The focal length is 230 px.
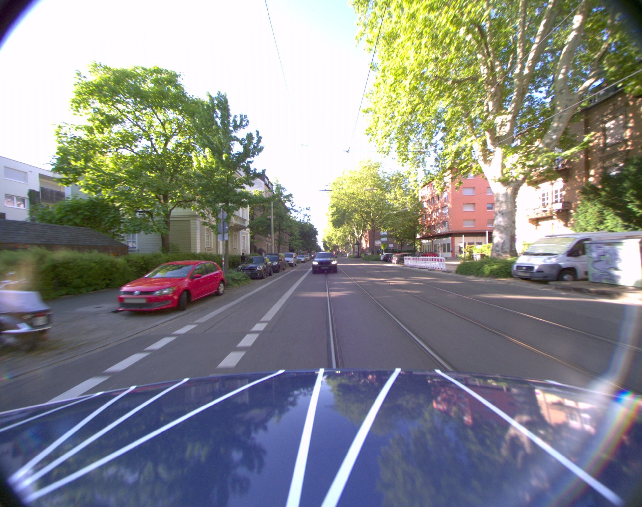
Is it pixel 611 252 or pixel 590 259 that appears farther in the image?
pixel 590 259

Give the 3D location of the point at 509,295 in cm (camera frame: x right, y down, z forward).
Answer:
(712, 149, 858)

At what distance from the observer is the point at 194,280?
305 inches

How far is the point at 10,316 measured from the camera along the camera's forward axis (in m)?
3.58

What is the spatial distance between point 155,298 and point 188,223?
1549 centimetres

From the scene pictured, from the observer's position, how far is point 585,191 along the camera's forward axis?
15.4 m

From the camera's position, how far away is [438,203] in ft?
145

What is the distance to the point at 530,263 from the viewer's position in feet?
34.2

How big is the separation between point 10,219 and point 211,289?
1265 inches

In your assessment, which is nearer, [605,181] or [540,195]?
[605,181]

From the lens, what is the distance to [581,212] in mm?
15527

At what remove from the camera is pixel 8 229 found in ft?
27.0

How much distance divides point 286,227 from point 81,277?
57.7 feet

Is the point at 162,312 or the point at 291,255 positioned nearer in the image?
the point at 162,312

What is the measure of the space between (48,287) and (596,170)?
3440 centimetres

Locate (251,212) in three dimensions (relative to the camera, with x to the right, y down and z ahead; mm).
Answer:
(-12109, -7365, 38505)

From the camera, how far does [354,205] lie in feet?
160

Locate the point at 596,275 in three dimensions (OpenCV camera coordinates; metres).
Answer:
(9.58, 0.67, 7.87)

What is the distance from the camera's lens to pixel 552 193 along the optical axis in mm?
21917

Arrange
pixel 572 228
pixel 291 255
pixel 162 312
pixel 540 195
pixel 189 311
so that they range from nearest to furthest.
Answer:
pixel 162 312, pixel 189 311, pixel 572 228, pixel 540 195, pixel 291 255

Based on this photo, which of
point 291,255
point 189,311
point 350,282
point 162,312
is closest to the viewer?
point 162,312

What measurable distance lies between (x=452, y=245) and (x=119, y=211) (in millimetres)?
43980

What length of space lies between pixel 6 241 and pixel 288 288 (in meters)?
10.1
